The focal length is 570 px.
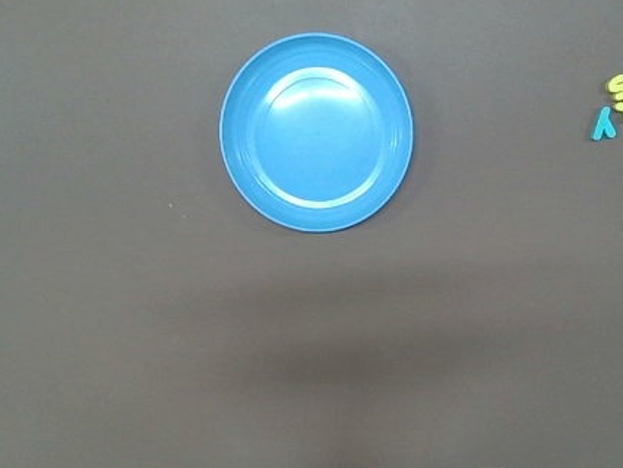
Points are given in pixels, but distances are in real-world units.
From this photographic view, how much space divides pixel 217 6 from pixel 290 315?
33.4cm

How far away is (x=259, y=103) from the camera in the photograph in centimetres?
60.0

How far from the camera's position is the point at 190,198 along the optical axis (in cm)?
63.2

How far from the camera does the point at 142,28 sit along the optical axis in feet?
1.987

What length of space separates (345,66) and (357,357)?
319 millimetres

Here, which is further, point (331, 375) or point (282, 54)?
point (331, 375)

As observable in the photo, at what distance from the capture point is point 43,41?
2.022 ft

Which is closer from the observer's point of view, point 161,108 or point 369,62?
point 369,62

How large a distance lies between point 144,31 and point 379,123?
259 mm

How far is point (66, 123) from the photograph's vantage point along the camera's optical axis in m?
0.629

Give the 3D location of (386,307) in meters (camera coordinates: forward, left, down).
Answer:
(0.634, -0.086, 0.084)

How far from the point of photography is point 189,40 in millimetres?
603

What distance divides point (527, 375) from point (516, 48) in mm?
359

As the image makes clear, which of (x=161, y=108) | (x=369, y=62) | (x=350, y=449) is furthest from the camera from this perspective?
(x=350, y=449)

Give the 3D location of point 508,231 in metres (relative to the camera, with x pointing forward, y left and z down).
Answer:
(0.607, -0.215, -0.002)

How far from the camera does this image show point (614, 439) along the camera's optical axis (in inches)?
25.12

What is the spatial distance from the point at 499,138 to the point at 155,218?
1.251 ft

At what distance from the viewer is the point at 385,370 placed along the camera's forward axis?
2.123 feet

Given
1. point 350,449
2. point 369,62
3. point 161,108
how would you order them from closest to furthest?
1. point 369,62
2. point 161,108
3. point 350,449

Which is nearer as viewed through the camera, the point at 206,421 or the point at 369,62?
the point at 369,62

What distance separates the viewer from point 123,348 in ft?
2.195

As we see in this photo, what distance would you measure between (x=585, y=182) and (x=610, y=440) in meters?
0.314

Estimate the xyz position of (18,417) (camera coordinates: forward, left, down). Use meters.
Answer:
(0.698, 0.357, 0.225)
